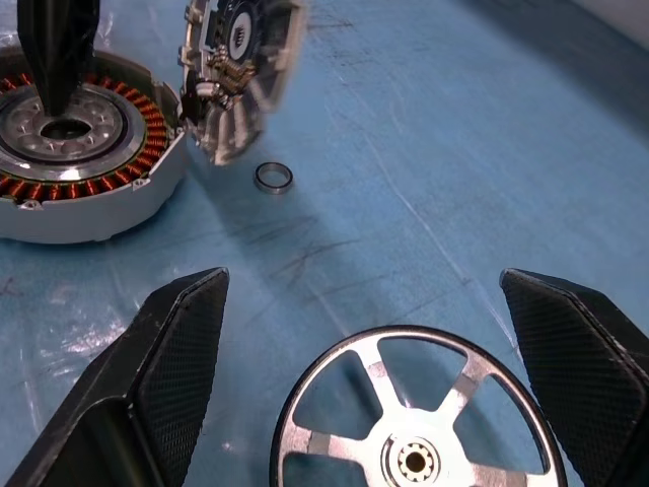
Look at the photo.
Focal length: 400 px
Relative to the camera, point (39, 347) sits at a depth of 0.139 meters.
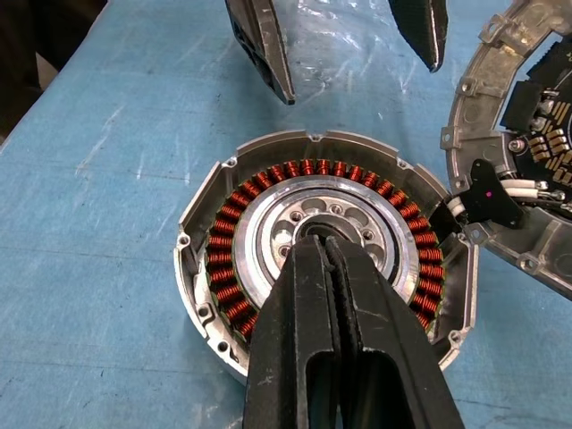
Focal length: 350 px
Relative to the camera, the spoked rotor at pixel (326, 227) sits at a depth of 0.119 meters.
